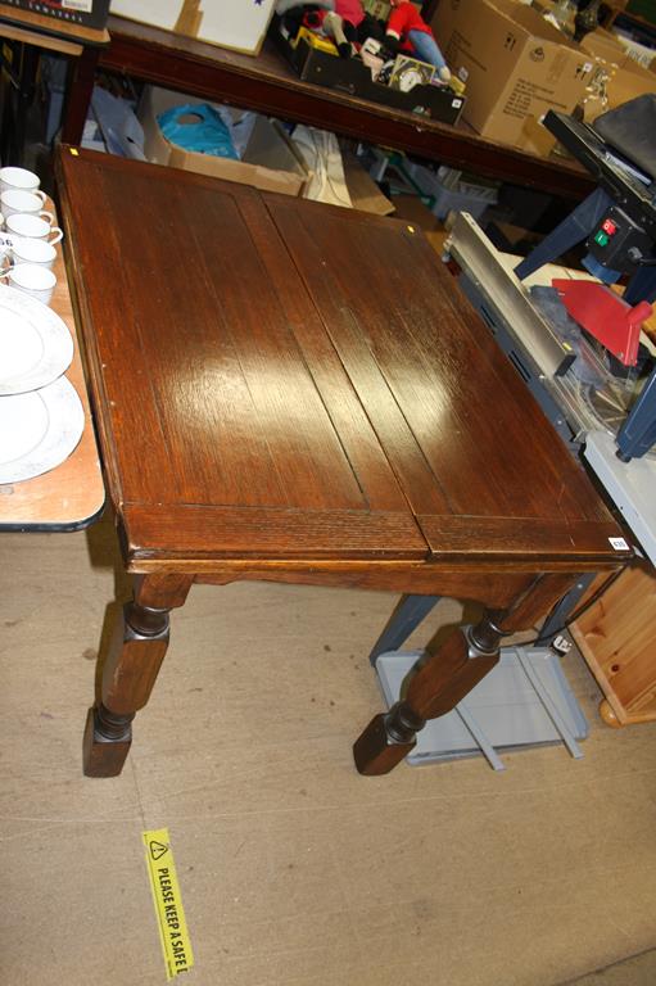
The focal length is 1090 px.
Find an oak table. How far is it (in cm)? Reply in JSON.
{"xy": [308, 429], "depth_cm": 182.2}
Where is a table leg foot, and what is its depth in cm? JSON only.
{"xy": [451, 677], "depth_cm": 210.8}
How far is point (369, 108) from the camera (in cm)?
310.3
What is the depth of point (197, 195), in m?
2.21
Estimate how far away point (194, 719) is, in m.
2.35
